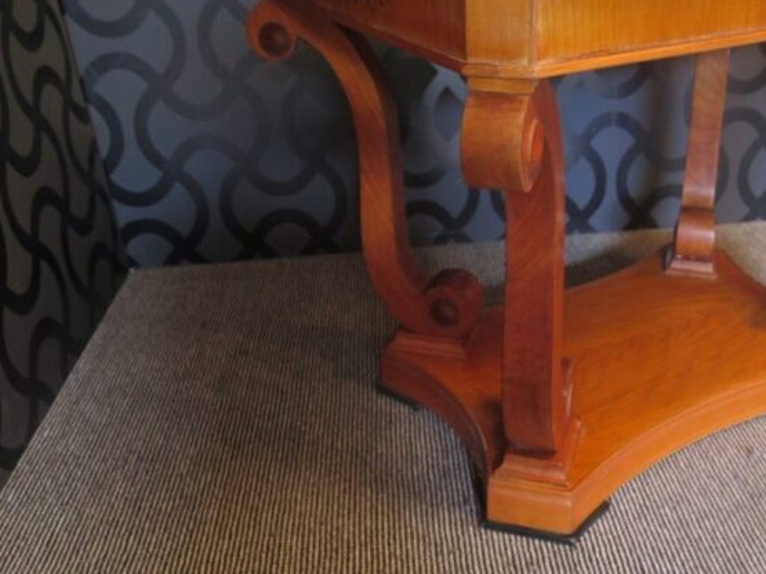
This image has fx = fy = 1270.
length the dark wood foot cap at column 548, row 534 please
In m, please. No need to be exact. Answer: About 0.17 m.
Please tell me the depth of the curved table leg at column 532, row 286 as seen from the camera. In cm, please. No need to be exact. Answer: About 150 cm.
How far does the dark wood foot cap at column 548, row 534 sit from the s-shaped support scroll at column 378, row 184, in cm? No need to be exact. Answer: About 52 cm.
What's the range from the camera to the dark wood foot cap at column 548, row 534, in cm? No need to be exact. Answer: About 160 cm.
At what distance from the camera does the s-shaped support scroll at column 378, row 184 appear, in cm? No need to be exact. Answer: About 176 cm.
